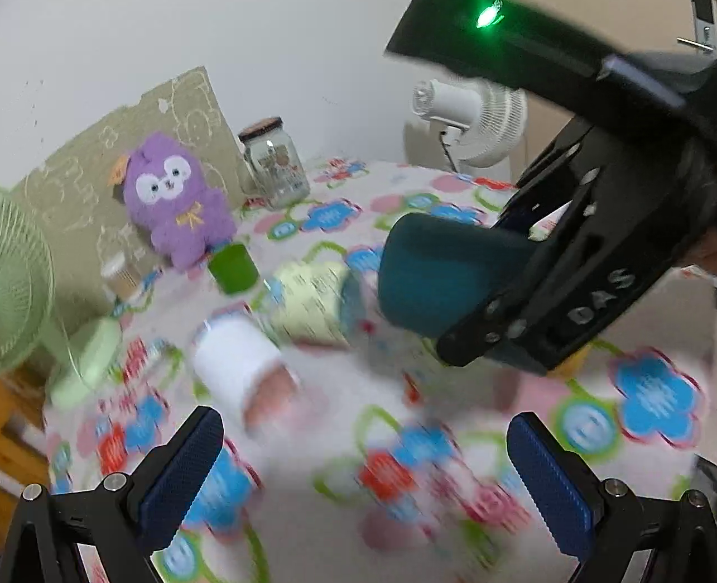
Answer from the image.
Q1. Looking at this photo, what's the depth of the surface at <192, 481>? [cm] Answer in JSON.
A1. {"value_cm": 8.1}

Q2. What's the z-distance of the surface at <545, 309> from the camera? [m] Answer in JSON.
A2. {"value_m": 0.090}

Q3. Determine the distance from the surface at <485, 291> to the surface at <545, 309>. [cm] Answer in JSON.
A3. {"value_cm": 5.5}

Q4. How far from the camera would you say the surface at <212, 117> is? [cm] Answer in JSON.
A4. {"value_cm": 52.4}

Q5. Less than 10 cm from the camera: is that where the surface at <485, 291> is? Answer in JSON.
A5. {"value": false}

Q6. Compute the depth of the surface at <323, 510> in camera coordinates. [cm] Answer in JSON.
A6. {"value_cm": 19.5}

